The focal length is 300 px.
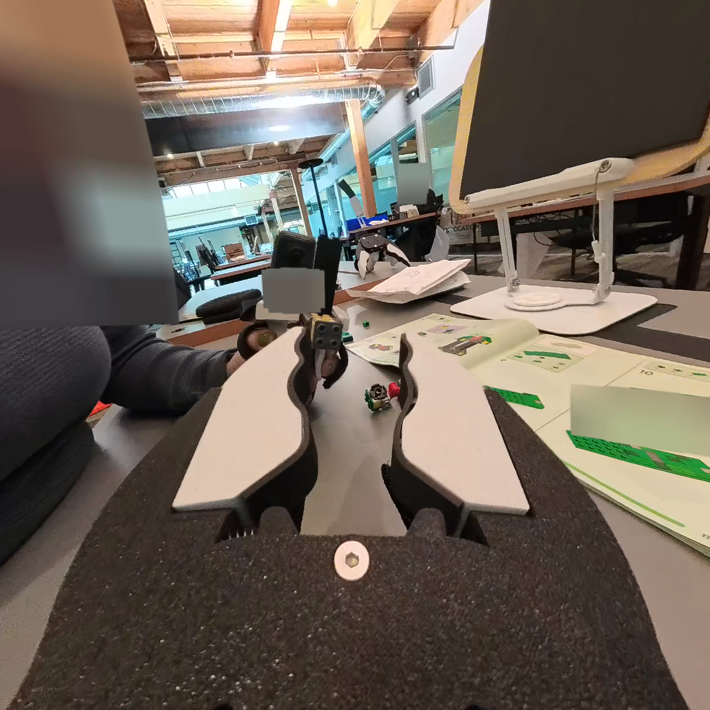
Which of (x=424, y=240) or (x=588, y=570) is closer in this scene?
(x=588, y=570)

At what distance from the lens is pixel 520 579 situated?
0.05m

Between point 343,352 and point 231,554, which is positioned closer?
point 231,554

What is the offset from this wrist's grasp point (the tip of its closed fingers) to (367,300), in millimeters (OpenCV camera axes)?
(29, -119, 566)

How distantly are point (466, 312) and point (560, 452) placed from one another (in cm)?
31.6

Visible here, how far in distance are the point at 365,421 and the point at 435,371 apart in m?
0.18

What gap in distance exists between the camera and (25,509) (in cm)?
22.2

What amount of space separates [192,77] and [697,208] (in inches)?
215.83

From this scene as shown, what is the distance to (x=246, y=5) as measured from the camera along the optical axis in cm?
345.0

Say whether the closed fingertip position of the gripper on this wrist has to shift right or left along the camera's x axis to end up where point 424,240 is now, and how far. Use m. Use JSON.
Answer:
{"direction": "right", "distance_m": 0.846}

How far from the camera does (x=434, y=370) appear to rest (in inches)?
3.91

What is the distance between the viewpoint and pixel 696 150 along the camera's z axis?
250mm

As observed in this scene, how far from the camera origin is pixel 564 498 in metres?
0.06

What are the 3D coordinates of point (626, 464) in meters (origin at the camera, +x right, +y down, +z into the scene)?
(0.159, 0.064, 0.175)

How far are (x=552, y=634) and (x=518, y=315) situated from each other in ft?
1.46

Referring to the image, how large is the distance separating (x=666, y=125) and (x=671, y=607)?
0.37m

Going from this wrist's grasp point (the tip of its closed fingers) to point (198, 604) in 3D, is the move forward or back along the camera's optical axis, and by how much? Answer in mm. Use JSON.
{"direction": "back", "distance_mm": 99}

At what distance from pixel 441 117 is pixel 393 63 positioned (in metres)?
1.13

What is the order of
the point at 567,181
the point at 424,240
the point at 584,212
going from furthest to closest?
the point at 424,240 → the point at 584,212 → the point at 567,181

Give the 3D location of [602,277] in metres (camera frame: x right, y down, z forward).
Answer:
(0.313, -0.097, 0.376)

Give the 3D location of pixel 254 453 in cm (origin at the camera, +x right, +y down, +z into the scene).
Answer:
(-2.4, 2.4, 7.1)

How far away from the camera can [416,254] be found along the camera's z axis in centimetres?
361.6

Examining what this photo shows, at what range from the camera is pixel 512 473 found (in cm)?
6.8

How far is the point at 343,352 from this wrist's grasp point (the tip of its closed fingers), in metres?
0.12

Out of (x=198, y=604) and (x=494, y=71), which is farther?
(x=494, y=71)

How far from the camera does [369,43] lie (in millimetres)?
3903

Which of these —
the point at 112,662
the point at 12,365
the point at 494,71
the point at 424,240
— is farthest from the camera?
the point at 424,240
